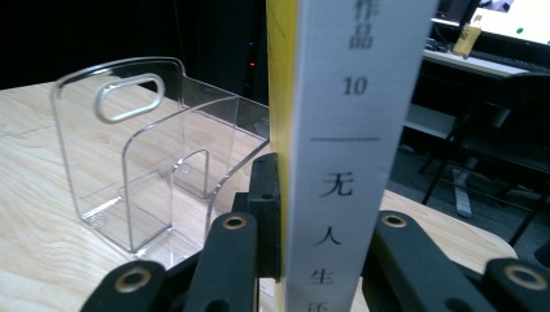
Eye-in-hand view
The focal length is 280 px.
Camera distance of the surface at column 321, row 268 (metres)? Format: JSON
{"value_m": 0.065}
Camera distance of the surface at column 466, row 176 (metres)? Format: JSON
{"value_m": 1.796}
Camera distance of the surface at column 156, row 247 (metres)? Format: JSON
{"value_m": 0.271}
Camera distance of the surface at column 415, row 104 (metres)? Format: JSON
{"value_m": 1.864}
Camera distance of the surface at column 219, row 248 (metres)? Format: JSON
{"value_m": 0.062}
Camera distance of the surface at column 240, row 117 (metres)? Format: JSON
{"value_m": 0.311}
